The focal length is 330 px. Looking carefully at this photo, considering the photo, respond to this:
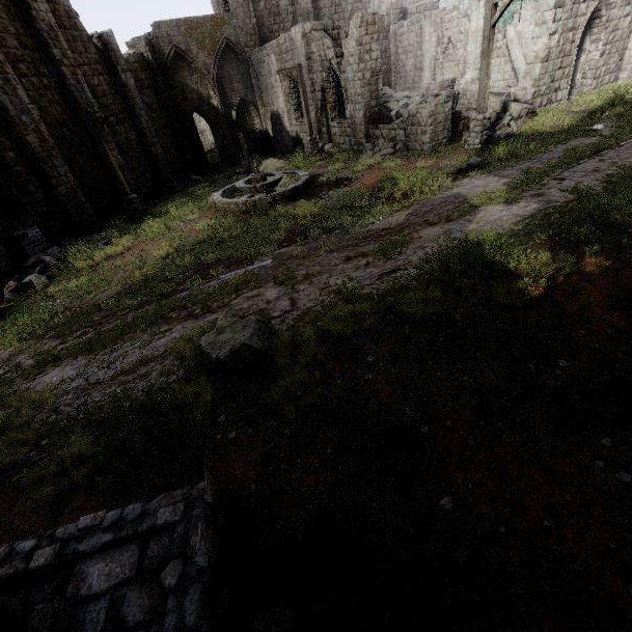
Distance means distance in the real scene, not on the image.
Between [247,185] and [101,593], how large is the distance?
43.8 ft

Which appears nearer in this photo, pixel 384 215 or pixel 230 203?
pixel 384 215

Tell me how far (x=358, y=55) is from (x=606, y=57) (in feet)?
44.1

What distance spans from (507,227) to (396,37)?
109 feet

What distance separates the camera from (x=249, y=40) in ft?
84.8

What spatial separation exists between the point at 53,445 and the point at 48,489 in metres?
1.04

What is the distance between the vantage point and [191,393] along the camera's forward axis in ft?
18.3

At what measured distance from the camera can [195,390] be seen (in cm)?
553

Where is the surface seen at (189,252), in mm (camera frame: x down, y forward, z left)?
(-2068, 10754, 4091)

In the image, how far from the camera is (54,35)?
588 inches

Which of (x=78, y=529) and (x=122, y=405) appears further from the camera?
(x=122, y=405)

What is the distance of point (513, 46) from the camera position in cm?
2210

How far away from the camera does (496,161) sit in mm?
11649

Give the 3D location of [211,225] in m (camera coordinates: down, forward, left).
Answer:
(-3.43, 12.50, 3.94)

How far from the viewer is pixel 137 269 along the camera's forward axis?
10510 millimetres

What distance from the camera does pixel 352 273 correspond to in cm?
756

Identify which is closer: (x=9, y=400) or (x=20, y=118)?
(x=9, y=400)

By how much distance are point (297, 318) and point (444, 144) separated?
41.5 ft

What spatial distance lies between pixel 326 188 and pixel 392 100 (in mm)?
17105

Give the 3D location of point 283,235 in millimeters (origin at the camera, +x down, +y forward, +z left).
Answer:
(-2534, 10290, 993)

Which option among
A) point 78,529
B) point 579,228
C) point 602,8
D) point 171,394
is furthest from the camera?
point 602,8

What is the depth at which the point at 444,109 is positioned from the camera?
45.3ft

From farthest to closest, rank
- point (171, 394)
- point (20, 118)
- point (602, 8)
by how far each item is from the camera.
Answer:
point (602, 8) > point (20, 118) > point (171, 394)
